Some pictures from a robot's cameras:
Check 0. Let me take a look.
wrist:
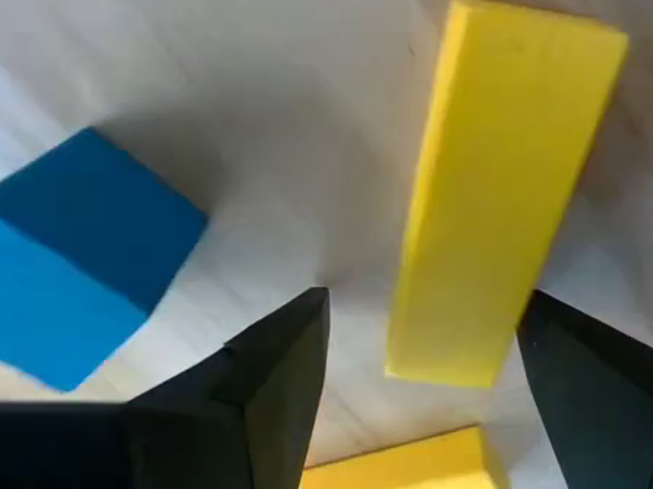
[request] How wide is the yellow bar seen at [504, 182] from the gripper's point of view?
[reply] Best guess: 2.6 cm.
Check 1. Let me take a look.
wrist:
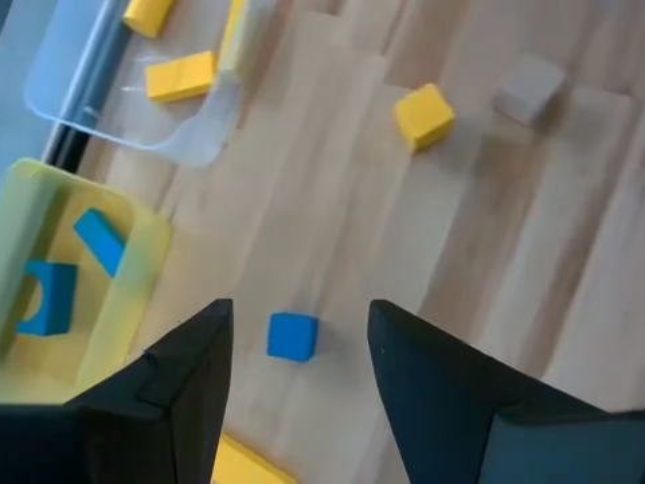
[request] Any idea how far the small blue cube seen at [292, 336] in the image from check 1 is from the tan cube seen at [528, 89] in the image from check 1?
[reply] About 22.5 cm, straight-line.
